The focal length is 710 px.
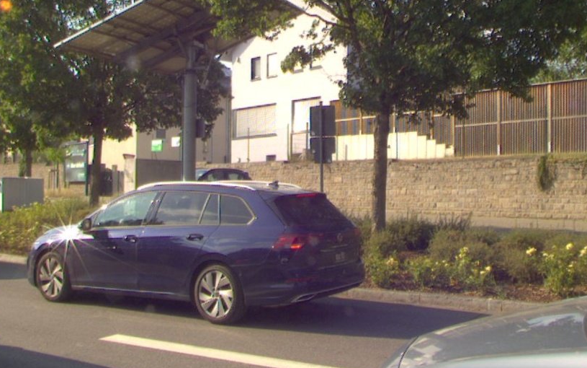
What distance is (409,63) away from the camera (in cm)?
1035

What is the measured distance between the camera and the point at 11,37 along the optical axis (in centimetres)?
1721

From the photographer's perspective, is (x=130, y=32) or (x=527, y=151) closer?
(x=130, y=32)

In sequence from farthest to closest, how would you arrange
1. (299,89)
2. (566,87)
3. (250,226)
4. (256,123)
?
(256,123), (299,89), (566,87), (250,226)

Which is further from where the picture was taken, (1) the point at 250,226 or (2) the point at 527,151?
(2) the point at 527,151

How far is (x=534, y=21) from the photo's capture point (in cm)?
915

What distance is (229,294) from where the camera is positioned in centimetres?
736

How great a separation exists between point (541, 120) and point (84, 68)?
53.1 ft

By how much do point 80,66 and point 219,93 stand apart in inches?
153

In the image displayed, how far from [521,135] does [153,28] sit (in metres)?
16.6

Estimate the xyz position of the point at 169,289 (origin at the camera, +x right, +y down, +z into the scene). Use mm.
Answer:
(-1352, 1107, 7734)

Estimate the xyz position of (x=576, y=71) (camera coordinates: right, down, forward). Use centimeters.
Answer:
(1038, -398, 2591)

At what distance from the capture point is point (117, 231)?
27.2 feet

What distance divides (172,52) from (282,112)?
982 inches

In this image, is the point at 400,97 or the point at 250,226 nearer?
the point at 250,226

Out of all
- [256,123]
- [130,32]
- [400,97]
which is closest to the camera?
[400,97]

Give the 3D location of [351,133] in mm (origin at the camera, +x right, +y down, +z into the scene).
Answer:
(2788, -2343, 34195)

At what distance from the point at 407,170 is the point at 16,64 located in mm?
15479

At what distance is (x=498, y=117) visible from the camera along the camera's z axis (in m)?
27.3

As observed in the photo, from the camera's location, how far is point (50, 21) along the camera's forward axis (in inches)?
703

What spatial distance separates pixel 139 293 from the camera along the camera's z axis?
8.09 m

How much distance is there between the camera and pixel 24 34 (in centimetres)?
1600

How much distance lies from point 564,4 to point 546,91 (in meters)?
17.6
